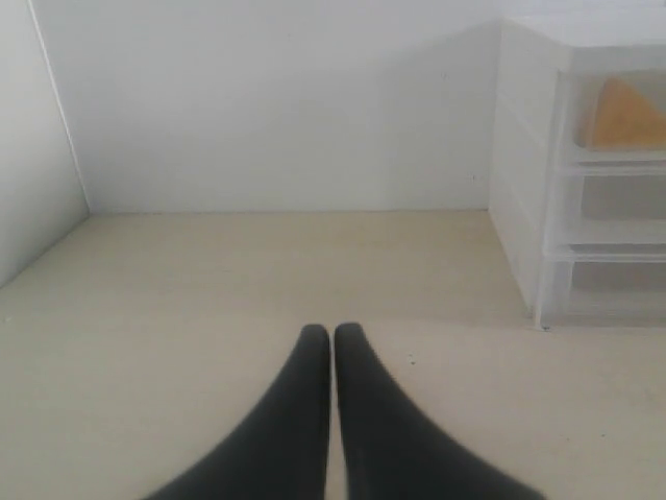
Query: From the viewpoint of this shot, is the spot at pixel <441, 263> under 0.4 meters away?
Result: No
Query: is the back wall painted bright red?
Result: no, it's white or pale grey
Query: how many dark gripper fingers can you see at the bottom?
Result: there are two dark fingers.
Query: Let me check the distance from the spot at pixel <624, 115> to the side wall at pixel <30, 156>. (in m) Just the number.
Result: 0.629
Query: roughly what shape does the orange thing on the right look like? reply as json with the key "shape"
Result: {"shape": "triangle"}
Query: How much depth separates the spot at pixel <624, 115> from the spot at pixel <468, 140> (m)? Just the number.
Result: 0.248
